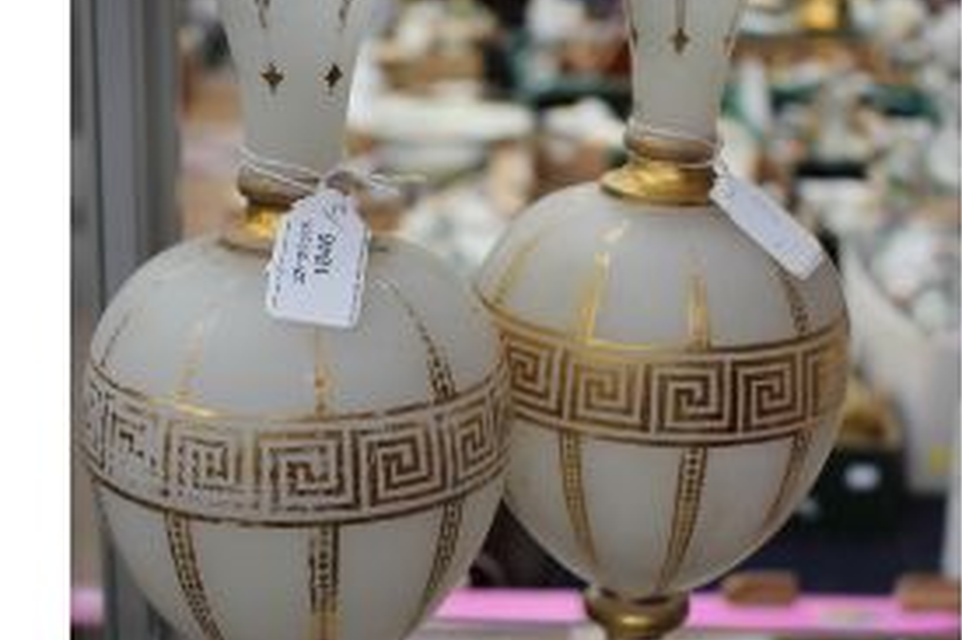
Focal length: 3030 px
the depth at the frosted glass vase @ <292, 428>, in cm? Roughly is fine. I'd estimate 118 centimetres.
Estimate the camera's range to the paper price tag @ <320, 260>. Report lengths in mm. Somewhere near 1192 millimetres.
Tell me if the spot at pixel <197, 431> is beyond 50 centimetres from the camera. Yes.
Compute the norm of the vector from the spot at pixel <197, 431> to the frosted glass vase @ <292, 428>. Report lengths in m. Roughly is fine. approx 0.04 metres
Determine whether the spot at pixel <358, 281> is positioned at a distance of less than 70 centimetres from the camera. No.
